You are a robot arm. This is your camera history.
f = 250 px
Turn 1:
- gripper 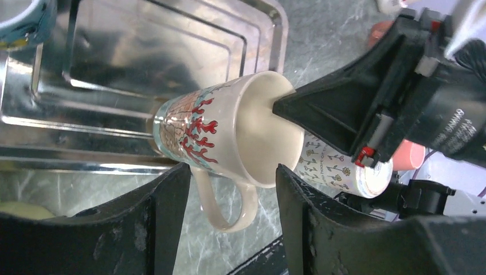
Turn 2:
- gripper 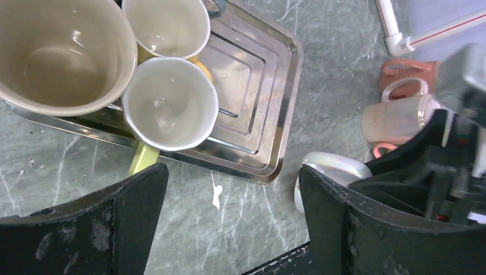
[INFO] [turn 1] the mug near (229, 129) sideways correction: left 0.1 inches
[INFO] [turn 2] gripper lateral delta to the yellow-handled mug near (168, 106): left 3.5 inches
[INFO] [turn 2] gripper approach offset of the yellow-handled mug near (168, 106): 5.9 inches
